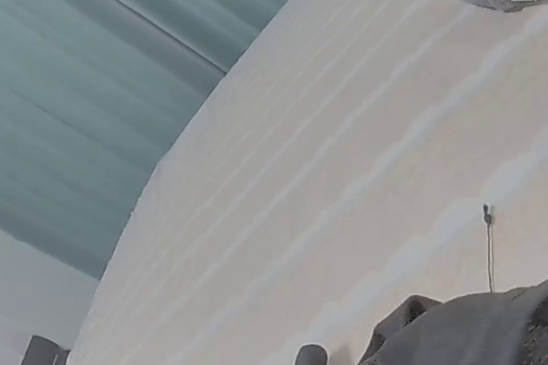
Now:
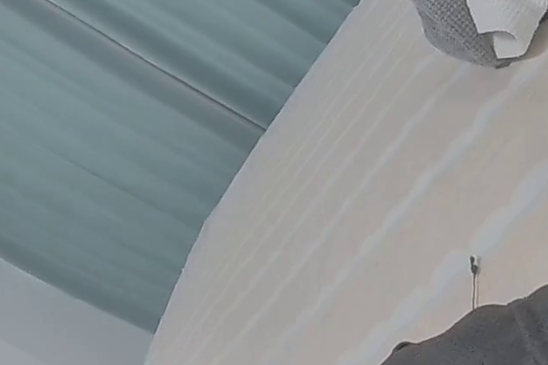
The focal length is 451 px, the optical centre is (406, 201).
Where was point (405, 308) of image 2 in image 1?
[401, 258]
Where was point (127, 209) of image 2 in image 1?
[77, 149]
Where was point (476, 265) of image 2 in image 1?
[490, 214]
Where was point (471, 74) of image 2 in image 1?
[476, 17]
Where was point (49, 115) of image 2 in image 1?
[1, 46]
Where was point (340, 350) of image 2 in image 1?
[321, 303]
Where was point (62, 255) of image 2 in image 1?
[8, 195]
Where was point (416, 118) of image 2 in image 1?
[410, 59]
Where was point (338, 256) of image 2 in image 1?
[315, 201]
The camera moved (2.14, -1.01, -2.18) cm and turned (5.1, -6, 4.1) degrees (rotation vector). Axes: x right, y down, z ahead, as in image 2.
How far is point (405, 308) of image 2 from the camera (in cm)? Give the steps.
In image 1: (401, 258)
Lens distortion: small
Without the rotation = (401, 258) rotated by (-5.1, 6, -4.1) degrees = (454, 298)
Parallax in x = 454 - 405 = 49 px
Pixels from centre = 454 - 406 = 48 px
Depth = (focal length × move right - pixels from centre × move ahead) / parallax = (451 × 2.14 - 48 × (-2.18)) / 49 = (965.14 - (-104.64)) / 49 = 1069.78 / 49 = 21.8 cm
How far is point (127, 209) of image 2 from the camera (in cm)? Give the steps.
In image 1: (77, 149)
Lens distortion: too large to triangulate
Depth ≈ 190.6 cm
